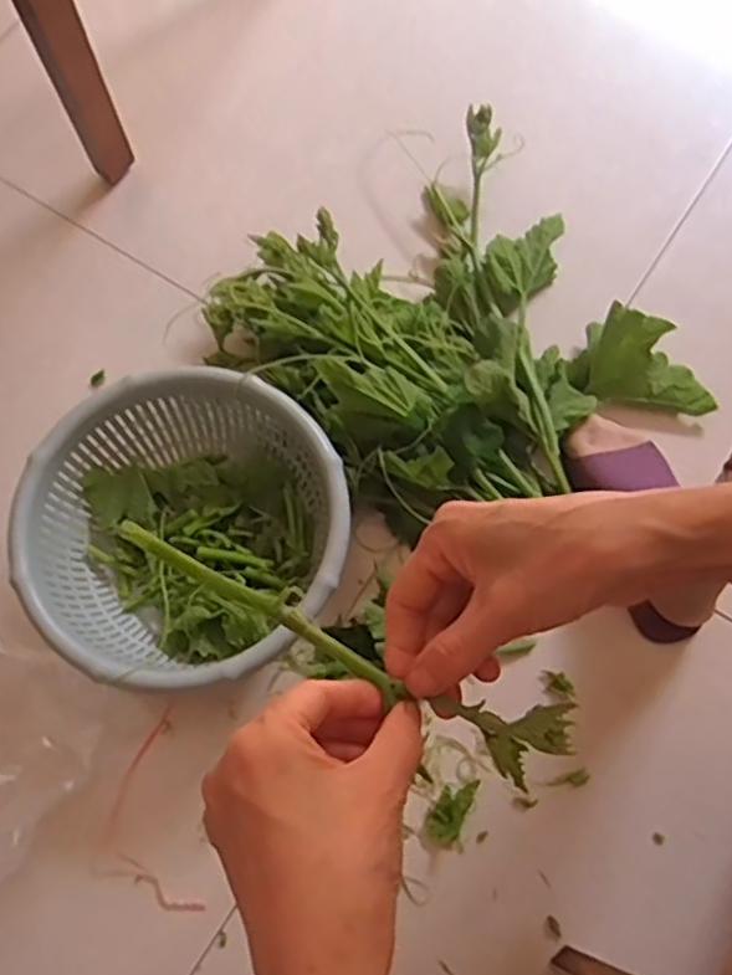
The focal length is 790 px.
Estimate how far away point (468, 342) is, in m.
0.718
